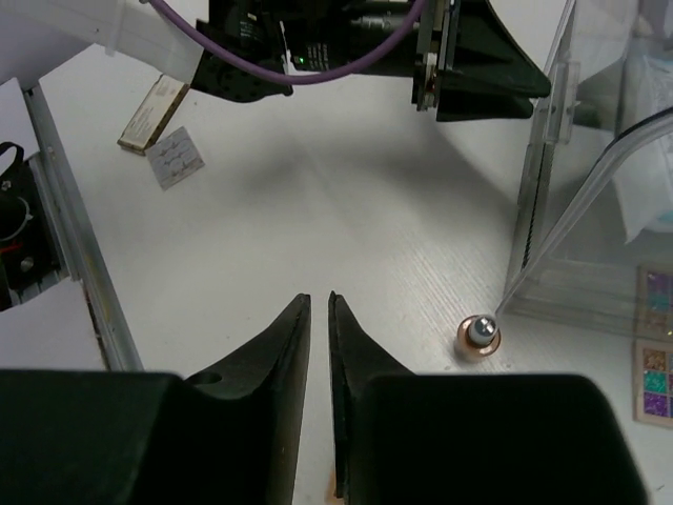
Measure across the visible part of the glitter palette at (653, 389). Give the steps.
Physical size ≈ 7.0 cm
Edges: (653, 342), (653, 423)
Size in the image = 423 - 342 = 81 px
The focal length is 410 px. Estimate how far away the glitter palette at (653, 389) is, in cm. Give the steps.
Depth = focal length * physical size / size in the image = 410 * 7.0 / 81 = 35.4 cm
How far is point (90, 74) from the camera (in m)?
0.665
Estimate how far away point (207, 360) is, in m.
0.456
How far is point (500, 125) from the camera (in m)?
0.480
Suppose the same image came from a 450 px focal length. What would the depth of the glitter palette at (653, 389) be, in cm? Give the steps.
Depth = focal length * physical size / size in the image = 450 * 7.0 / 81 = 38.9 cm
